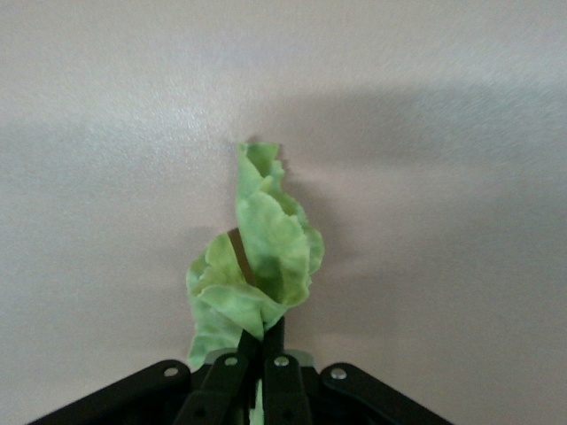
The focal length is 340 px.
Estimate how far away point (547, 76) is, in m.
0.144
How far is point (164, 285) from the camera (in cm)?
17.7
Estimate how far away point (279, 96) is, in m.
0.151
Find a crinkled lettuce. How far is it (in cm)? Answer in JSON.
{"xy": [282, 245], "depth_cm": 14.0}
